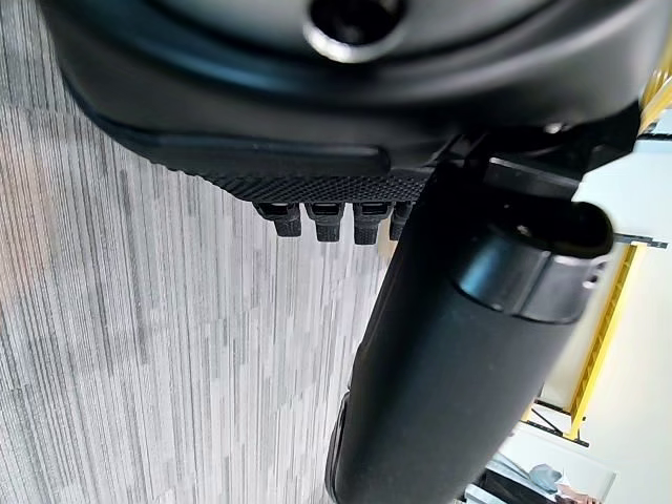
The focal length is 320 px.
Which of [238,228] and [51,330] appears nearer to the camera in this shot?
[51,330]

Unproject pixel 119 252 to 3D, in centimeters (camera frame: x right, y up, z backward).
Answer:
(-44.3, 3.0, -60.7)

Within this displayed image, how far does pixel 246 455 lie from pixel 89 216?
2.924ft

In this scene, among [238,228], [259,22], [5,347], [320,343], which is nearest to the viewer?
[259,22]

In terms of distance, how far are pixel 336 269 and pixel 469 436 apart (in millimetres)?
1230

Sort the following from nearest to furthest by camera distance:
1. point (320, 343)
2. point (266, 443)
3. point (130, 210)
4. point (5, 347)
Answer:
point (5, 347) < point (130, 210) < point (266, 443) < point (320, 343)

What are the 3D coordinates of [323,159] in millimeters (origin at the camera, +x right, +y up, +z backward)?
(-5, 21, -61)

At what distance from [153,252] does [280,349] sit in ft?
1.853

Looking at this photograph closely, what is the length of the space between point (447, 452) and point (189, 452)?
40.17 inches

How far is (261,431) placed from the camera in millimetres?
1120

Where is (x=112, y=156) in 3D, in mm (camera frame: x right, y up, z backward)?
(-423, 198, -561)

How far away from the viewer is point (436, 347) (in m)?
0.065

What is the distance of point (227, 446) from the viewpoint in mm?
987

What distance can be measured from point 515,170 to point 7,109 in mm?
675

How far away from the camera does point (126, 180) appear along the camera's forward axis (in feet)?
1.930

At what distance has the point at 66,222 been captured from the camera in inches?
20.83

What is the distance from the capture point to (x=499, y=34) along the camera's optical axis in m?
0.041

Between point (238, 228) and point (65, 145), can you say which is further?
point (238, 228)

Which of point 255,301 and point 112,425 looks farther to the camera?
point 255,301

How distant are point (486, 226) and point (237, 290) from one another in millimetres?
890

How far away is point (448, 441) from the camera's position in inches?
2.87

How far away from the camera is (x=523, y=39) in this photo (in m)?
0.040

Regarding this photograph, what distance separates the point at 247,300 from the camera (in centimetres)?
91.7
